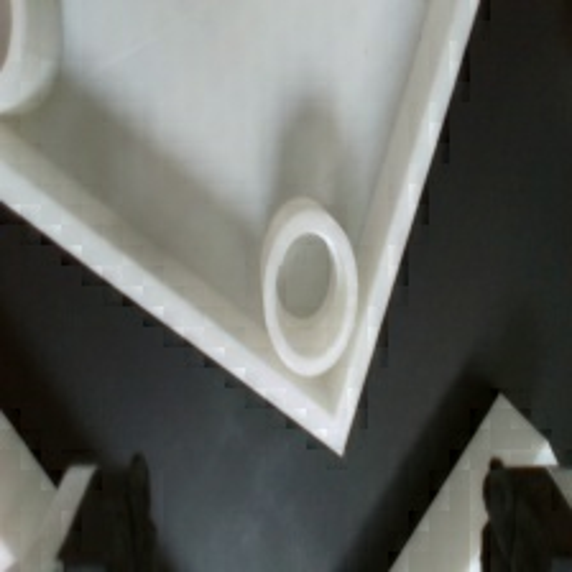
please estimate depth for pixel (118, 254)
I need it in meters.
about 0.129 m
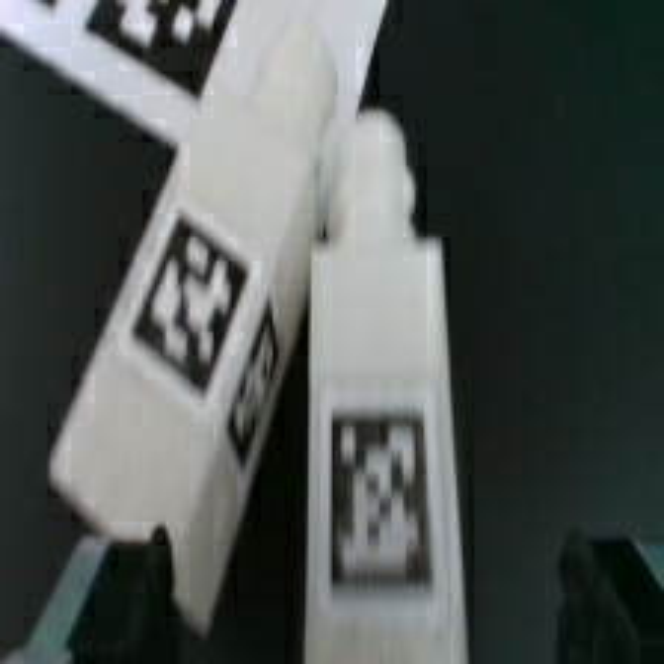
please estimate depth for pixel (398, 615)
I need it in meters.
about 0.089 m
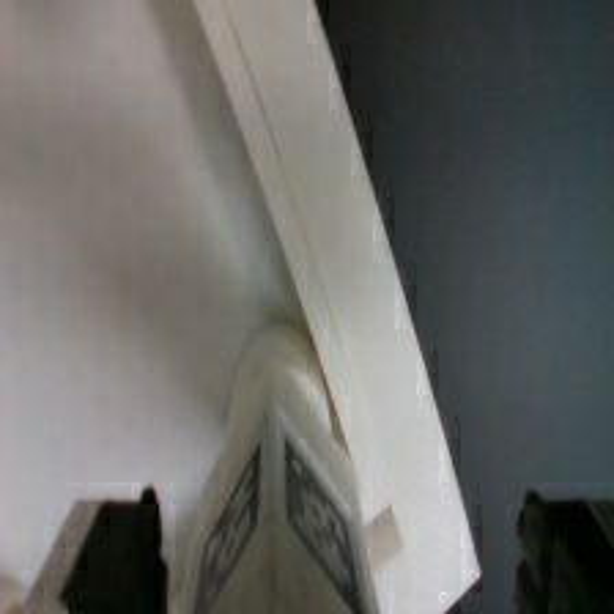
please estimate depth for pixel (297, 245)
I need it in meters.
about 0.122 m
